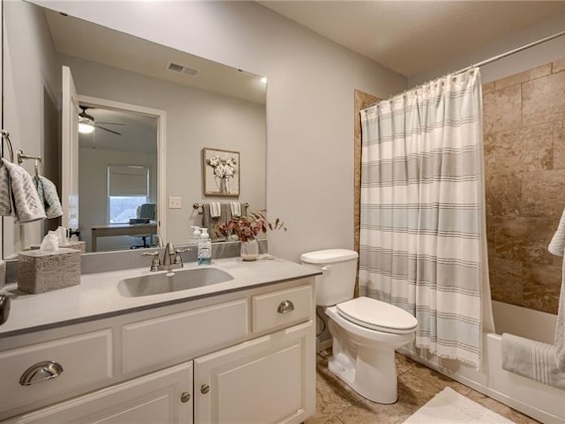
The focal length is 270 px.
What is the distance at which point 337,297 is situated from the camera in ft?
6.25

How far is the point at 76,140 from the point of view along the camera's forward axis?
134 cm

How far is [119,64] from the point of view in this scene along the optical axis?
55.1 inches

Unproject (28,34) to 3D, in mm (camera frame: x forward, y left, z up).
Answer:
(1177, 1060, 743)

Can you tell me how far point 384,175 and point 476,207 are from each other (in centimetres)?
69

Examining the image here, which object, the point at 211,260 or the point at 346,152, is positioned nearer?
the point at 211,260

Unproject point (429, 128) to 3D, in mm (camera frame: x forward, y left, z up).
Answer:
(1817, -993, 561)

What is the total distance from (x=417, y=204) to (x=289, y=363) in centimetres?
133

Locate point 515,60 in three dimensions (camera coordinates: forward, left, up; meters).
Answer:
(2.06, -1.81, 1.17)

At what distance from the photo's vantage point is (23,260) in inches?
39.7

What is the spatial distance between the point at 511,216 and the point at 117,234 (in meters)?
2.70

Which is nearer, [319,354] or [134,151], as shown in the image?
[134,151]

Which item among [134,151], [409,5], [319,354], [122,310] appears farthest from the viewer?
[319,354]

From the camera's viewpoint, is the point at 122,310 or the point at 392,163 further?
the point at 392,163

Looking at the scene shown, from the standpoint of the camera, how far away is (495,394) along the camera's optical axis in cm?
159

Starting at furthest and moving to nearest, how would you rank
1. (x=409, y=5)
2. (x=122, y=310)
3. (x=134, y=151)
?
(x=409, y=5), (x=134, y=151), (x=122, y=310)

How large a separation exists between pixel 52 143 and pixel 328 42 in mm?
1927

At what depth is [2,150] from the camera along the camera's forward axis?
3.45 feet

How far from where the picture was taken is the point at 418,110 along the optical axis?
1.89 meters

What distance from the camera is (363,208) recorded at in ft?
7.46

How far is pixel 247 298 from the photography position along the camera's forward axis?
1.15 meters

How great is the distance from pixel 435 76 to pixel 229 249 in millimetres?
2478

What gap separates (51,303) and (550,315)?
2.84m
